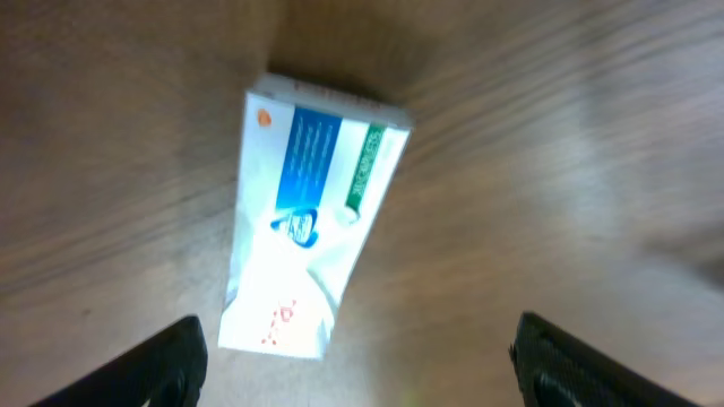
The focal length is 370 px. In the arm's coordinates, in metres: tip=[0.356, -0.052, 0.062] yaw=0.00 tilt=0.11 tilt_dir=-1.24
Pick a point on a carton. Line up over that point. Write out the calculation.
Carton: pixel (311, 215)
Spot straight below the gripper: (355, 229)
Offset right in the image ≈ -0.015 m
Offset up in the image ≈ 0.008 m
Image right, in the arm's axes = (cos(yaw), sin(yaw)) = (cos(0.00), sin(0.00)) = (1.000, 0.000)
Image up, in the arm's axes = (-sin(yaw), cos(yaw)) = (0.000, 1.000)
Move = offset right * image right + offset up * image up = -0.015 * (1.000, 0.000) + 0.008 * (0.000, 1.000) = (-0.015, 0.008) m
Goal = tip + move = (0.356, -0.052) + (-0.015, 0.008) = (0.341, -0.044) m
Distance to move = sqrt((-0.015)^2 + 0.008^2) = 0.017 m
Already lined up (within 0.02 m)? 0.017 < 0.02, so yes
